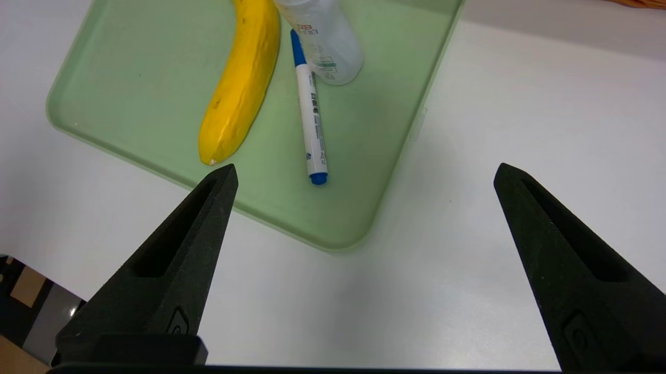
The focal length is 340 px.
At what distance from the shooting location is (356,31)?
307mm

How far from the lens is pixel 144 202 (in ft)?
1.09

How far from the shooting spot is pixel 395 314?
0.868 ft

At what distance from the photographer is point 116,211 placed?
1.105 feet

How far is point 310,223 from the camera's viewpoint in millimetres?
289

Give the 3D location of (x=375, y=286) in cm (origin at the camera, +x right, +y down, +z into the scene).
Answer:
(3.2, 7.8, 27.1)

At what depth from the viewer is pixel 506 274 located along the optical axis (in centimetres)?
25.2

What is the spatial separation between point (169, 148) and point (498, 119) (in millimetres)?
301

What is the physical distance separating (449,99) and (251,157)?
0.18 meters

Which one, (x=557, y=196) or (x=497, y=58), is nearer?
(x=557, y=196)

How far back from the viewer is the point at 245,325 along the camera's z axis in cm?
28.9

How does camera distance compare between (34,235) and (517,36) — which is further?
(34,235)

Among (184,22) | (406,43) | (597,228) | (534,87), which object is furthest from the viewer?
(184,22)

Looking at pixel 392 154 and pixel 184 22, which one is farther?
pixel 184 22

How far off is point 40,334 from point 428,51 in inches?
23.54

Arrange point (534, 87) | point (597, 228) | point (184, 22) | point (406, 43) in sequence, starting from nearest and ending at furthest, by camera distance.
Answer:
point (597, 228)
point (534, 87)
point (406, 43)
point (184, 22)

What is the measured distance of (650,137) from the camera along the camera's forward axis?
0.805ft

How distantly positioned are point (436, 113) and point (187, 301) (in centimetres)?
25.2

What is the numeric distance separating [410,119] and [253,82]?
138 mm

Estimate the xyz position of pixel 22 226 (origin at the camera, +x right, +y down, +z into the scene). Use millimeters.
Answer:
(-338, 40, 360)

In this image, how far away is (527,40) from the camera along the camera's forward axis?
0.28 metres

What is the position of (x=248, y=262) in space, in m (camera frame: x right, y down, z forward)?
(-0.076, 0.064, 0.297)
